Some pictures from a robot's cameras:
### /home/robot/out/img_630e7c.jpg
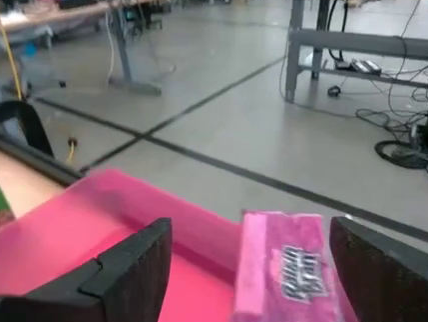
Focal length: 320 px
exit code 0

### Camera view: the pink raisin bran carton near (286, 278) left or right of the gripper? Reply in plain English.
The side of the gripper that the pink raisin bran carton near (286, 278) is on is the right.

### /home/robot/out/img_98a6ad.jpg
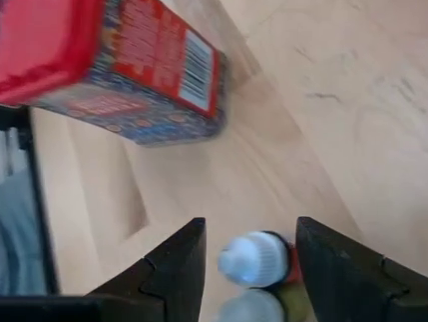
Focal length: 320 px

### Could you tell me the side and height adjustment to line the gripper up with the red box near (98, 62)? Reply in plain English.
The planar move that aligns the end effector with the red box near (98, 62) is 4.9 cm left and 5.3 cm up.

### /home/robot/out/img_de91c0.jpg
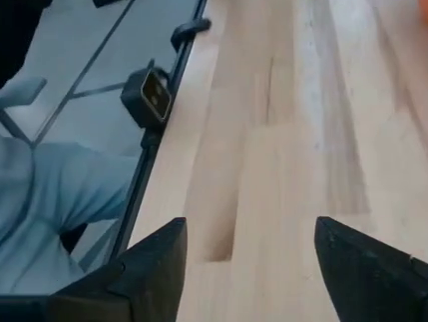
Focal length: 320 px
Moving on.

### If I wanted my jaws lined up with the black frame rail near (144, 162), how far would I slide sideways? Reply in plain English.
Relative to the jaws, the side-to-side position of the black frame rail near (144, 162) is 8.6 cm left.

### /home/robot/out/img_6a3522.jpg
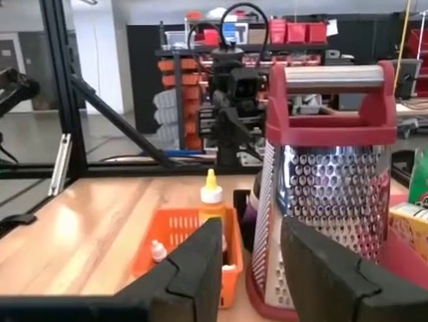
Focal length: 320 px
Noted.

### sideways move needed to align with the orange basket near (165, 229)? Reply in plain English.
In the left-right direction, the orange basket near (165, 229) is displaced from the claw by 8.6 cm left.

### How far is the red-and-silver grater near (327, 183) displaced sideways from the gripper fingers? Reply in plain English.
The side-to-side move that centers the gripper on the red-and-silver grater near (327, 183) is 8.7 cm right.

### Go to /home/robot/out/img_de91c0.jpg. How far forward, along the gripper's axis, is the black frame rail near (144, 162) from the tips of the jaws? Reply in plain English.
The axial distance from the jaws to the black frame rail near (144, 162) is 21.5 cm.

